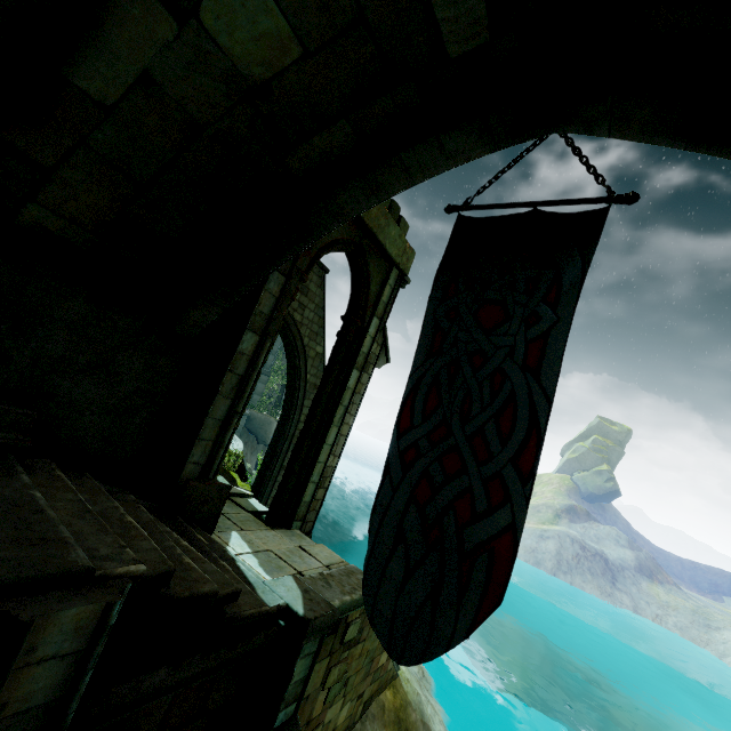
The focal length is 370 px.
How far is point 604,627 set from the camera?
33.0 meters

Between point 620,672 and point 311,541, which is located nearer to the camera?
point 311,541

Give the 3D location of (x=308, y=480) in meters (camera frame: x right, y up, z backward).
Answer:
(-1.35, -2.74, -8.72)

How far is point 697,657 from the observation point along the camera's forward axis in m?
32.7

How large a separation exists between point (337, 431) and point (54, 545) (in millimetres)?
6640

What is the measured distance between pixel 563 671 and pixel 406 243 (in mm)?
34891

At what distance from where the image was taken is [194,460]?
613 cm

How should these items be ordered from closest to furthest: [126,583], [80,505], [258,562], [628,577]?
[126,583] → [80,505] → [258,562] → [628,577]

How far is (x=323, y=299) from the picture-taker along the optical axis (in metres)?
13.6

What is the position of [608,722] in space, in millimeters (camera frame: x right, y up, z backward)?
(15678, -23056, -23609)

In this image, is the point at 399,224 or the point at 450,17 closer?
the point at 450,17

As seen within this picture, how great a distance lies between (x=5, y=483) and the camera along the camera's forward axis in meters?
3.45

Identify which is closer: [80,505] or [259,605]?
[80,505]

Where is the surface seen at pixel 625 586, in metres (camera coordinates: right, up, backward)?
(28.15, -23.94, -39.59)

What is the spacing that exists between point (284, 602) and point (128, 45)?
6.39m

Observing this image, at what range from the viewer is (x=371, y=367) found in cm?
997

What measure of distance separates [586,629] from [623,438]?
156 ft

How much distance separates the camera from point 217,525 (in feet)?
23.8

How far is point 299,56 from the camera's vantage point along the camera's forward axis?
3555 mm

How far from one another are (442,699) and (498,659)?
2320 cm

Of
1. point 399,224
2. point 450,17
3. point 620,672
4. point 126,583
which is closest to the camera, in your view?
point 126,583

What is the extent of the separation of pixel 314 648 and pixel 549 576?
4416 cm

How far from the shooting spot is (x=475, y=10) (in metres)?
3.21
